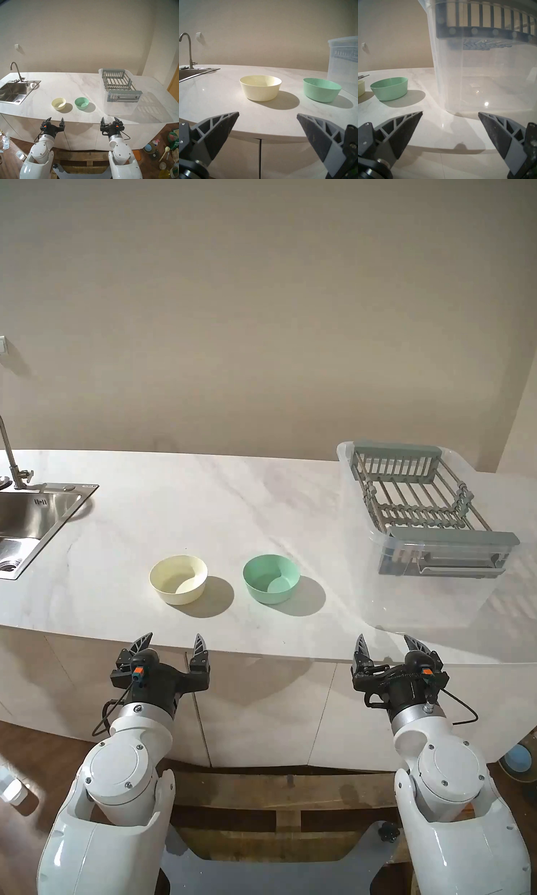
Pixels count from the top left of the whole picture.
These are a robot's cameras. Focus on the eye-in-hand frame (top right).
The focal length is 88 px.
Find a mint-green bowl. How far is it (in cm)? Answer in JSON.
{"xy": [389, 88], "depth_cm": 22.0}
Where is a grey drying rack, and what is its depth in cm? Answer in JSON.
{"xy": [492, 27], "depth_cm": 12.0}
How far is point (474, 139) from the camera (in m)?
0.124
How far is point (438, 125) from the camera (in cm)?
15.4
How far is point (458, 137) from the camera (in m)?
0.130
